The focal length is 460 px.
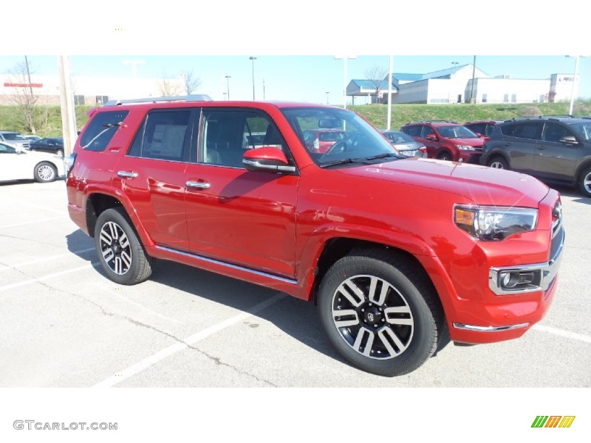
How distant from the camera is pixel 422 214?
9.11 feet

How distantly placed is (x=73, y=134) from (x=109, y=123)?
12639 millimetres

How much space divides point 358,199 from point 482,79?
7432cm

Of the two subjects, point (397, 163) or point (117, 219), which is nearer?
point (397, 163)

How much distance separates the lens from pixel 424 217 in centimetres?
277

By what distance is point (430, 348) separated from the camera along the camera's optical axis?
2910mm

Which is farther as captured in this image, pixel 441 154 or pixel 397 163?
pixel 441 154

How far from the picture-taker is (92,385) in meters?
3.07

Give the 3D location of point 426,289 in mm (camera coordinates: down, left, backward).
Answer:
(429, -827, -2879)

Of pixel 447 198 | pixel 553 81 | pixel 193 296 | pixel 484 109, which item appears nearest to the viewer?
pixel 447 198

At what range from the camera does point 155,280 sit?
512 centimetres

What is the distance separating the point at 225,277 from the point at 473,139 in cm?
1156

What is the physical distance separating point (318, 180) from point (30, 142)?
82.1ft

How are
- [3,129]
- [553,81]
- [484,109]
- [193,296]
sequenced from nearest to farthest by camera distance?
[193,296] → [3,129] → [484,109] → [553,81]

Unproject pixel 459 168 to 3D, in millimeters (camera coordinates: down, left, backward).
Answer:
(-416, -1276, -3551)

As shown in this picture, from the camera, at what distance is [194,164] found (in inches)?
159

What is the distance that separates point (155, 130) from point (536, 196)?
3420mm

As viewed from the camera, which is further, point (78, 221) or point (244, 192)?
point (78, 221)

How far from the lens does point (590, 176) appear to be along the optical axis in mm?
9961

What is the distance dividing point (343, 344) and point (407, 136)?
36.9 ft

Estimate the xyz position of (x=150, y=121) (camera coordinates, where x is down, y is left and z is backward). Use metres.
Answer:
(-1.01, 1.46, -4.59)

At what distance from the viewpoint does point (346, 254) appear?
3.35 meters

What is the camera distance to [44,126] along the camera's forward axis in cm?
4362
